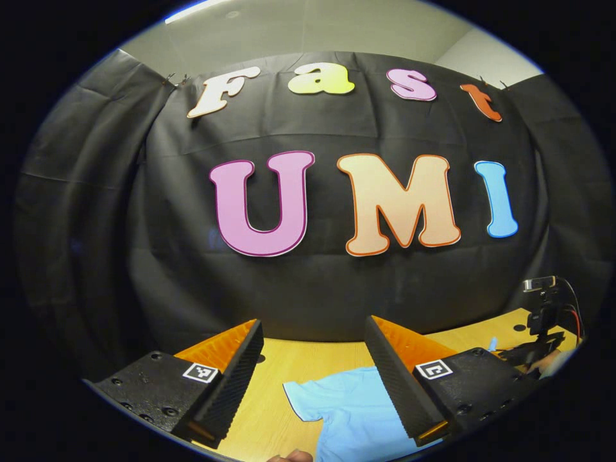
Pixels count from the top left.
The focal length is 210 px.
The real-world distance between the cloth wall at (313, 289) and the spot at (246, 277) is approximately 185 millimeters.
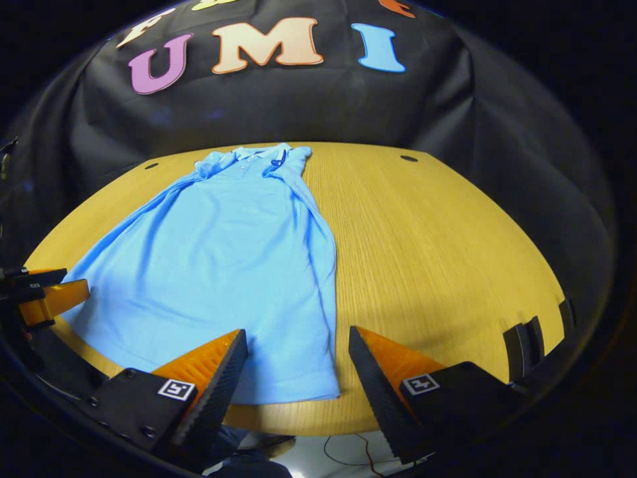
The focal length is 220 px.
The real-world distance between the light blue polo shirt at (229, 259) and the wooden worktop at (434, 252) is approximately 249 millimeters.
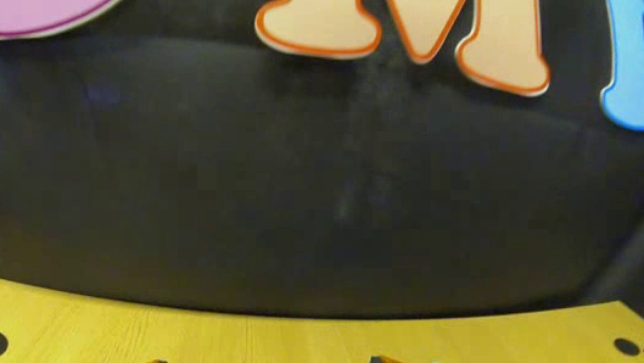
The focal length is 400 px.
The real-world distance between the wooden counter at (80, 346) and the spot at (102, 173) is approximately 193 millimeters.
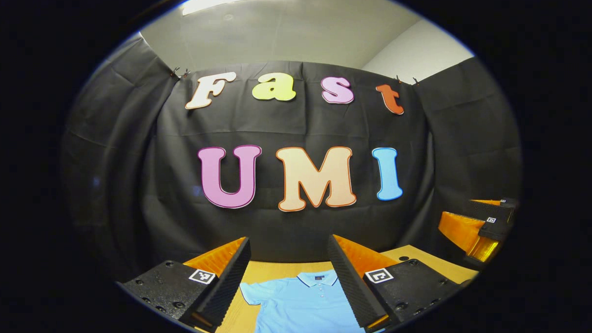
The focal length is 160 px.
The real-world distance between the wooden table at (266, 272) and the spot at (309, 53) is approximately 2147 millimeters.
